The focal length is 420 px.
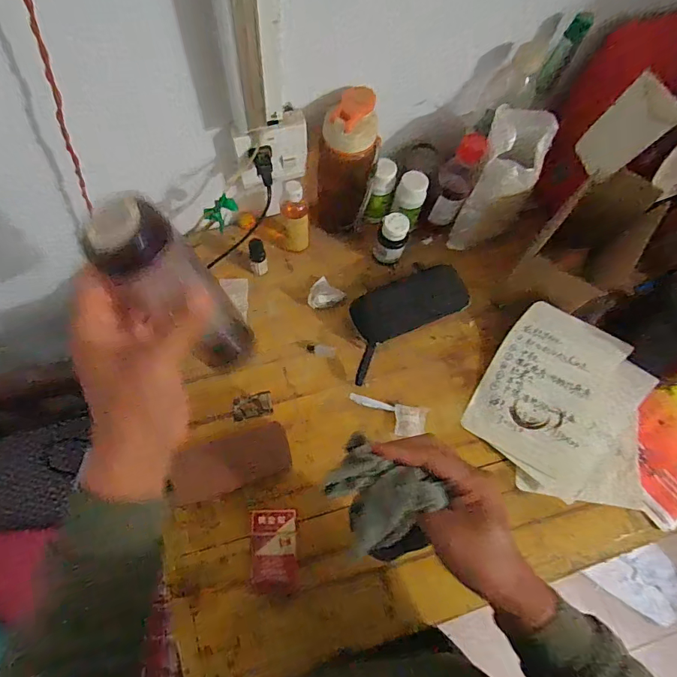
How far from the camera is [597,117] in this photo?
0.56 metres

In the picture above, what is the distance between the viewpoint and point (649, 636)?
1.31 meters

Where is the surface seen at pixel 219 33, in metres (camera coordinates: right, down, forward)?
(-0.106, -0.262, 0.373)

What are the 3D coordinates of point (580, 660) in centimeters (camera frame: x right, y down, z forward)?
(17.4, 23.5, 30.2)

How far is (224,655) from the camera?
431mm

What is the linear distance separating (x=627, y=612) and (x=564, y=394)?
125.3 centimetres

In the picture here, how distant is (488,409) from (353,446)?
272 mm

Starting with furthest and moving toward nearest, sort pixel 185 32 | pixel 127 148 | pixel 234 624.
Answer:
pixel 127 148 → pixel 234 624 → pixel 185 32

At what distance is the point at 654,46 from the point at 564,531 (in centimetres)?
55.7

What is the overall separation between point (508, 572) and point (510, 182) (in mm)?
436

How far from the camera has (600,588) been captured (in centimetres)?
134.6

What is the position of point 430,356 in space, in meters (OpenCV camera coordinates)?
(0.125, 0.029, 0.597)

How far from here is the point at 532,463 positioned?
1.748 feet

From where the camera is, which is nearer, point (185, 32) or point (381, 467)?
point (381, 467)

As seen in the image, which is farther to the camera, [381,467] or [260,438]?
[260,438]

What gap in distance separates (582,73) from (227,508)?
67.7cm

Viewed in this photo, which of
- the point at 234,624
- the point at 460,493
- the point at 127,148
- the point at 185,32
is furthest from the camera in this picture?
the point at 127,148

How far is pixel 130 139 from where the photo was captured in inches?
19.48

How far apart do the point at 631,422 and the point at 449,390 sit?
9.08 inches

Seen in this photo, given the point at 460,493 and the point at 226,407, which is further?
the point at 226,407

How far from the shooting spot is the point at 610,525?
52.4 cm

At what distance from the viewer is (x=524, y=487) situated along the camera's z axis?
532mm

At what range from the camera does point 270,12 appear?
0.38m
